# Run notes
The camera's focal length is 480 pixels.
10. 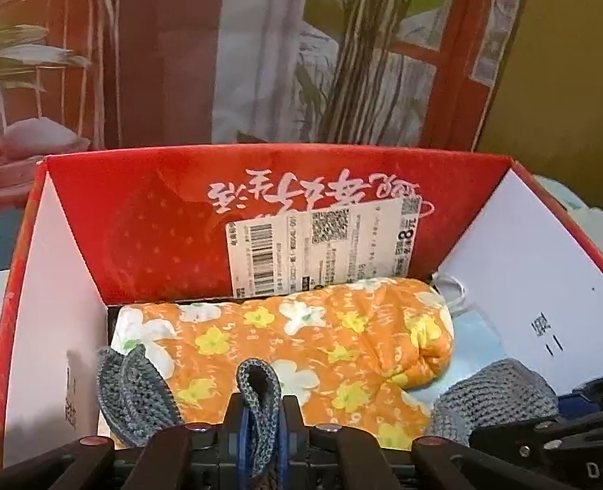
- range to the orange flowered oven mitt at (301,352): 26.2 centimetres
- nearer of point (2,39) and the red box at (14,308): the red box at (14,308)
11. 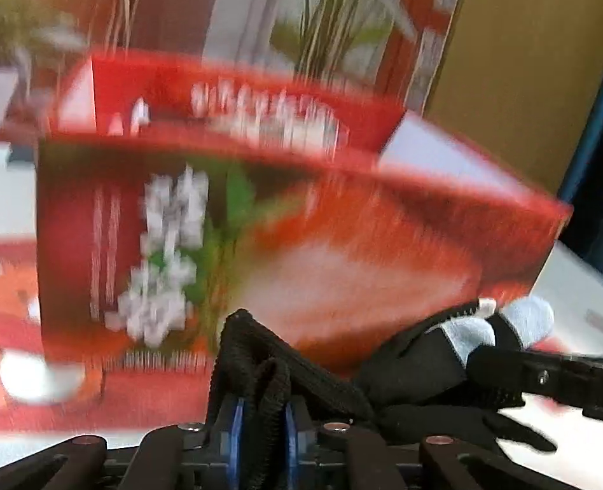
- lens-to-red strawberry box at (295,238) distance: 22.2 centimetres
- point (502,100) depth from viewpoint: 77.7 centimetres
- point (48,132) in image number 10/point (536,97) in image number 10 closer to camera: point (48,132) in image number 10
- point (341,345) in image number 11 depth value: 27.0 centimetres
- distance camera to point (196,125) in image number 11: 39.5 centimetres
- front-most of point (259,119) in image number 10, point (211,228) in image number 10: point (211,228) in image number 10
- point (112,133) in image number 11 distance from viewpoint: 17.0 centimetres
